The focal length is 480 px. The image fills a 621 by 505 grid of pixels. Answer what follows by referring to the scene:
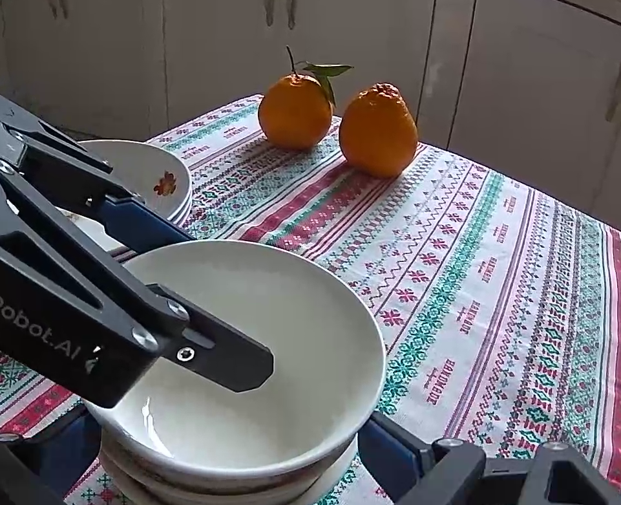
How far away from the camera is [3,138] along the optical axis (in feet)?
0.410

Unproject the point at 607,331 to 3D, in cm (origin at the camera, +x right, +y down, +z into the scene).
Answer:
(25.2, 5.7, 34.5)

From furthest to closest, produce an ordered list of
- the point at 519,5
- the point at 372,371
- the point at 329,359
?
the point at 519,5 → the point at 329,359 → the point at 372,371

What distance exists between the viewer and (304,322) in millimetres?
180

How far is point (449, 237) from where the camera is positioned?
1.378 ft

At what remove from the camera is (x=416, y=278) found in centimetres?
36.5

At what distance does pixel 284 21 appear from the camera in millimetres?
1109

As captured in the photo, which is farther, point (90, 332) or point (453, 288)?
point (453, 288)

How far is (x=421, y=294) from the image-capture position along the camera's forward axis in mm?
350

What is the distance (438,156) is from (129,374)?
52.4 centimetres

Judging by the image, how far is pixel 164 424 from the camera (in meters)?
0.158

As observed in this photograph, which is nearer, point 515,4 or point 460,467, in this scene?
point 460,467

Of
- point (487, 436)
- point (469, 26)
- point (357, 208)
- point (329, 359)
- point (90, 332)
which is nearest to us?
point (90, 332)

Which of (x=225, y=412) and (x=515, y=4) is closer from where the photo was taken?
(x=225, y=412)

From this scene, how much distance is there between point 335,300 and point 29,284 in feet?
0.390

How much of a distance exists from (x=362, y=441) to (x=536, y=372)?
228mm

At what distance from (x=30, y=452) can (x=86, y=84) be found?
1698mm

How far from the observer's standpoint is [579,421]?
0.882ft

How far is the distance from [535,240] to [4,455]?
0.467 m

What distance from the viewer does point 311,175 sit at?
0.475 m

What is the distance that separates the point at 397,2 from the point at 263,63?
1.301 feet

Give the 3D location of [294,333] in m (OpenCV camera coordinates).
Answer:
(-0.006, 0.031, 0.180)

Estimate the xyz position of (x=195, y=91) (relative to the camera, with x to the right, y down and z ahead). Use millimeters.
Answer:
(-321, -477, 1330)
